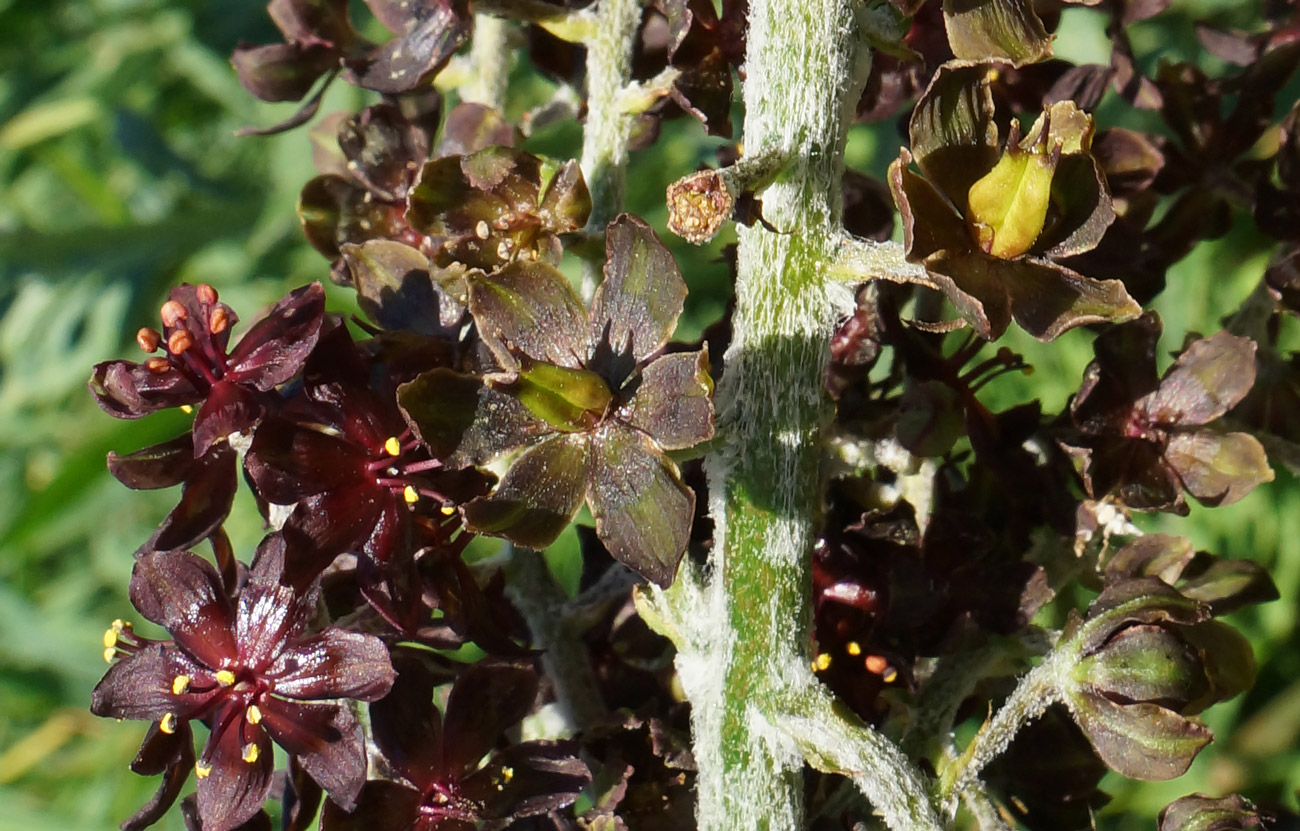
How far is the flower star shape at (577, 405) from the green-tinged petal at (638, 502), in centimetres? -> 0.5 centimetres
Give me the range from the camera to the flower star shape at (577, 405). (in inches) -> 3.6 inches
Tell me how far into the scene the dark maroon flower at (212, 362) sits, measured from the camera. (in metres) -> 0.098 metres
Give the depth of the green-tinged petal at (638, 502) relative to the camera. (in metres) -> 0.091 metres
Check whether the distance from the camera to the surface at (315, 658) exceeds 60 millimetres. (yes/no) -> yes
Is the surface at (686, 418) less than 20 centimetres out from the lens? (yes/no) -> yes
